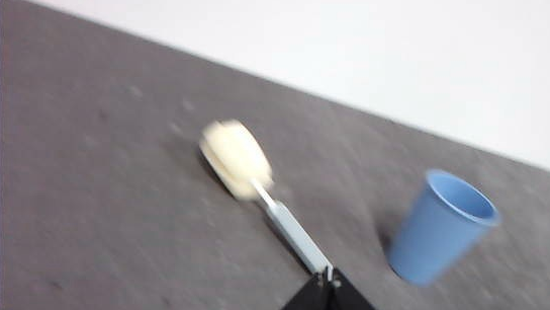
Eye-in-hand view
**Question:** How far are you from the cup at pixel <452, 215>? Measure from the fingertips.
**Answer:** 13.2 inches.

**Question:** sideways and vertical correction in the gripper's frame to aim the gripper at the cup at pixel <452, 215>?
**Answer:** Right 4.7 inches / down 4.2 inches.

